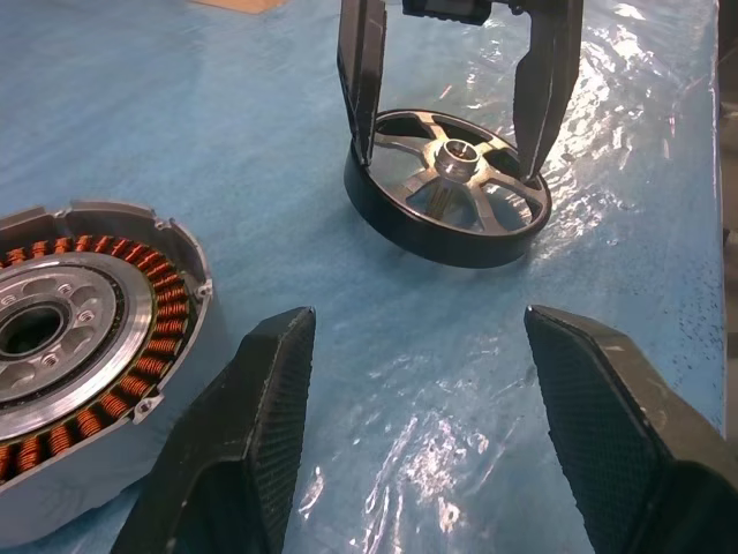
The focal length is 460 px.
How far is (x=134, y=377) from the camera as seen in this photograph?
109 mm

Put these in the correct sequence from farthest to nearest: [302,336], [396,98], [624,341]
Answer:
[396,98], [302,336], [624,341]

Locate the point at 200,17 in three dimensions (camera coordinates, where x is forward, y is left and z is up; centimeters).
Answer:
(37.7, 14.3, 22.3)

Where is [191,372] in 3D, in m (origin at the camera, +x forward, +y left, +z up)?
(0.110, 0.043, -0.022)

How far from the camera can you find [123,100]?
0.274 meters

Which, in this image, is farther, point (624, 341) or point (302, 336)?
point (302, 336)

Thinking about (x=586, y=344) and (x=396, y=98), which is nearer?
(x=586, y=344)

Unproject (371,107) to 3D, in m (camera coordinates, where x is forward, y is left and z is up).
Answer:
(0.156, -0.001, 0.060)

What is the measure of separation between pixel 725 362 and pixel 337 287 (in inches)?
5.34

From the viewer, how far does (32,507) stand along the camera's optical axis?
0.092 m

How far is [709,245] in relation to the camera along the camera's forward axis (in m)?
0.192

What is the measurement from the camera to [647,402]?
0.064 meters

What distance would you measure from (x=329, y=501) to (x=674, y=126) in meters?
0.281

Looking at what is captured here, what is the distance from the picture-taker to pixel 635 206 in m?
0.210

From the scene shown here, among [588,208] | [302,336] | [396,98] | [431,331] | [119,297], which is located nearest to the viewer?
[302,336]

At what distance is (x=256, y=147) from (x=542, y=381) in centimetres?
19.3

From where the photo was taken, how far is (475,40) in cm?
35.4

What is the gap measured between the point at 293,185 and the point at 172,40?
0.726 feet

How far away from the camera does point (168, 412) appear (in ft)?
0.349

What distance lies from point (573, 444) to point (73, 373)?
4.41 inches

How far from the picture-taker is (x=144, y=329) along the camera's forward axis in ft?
0.386

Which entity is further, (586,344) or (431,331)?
(431,331)

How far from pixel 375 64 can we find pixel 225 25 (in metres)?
0.280
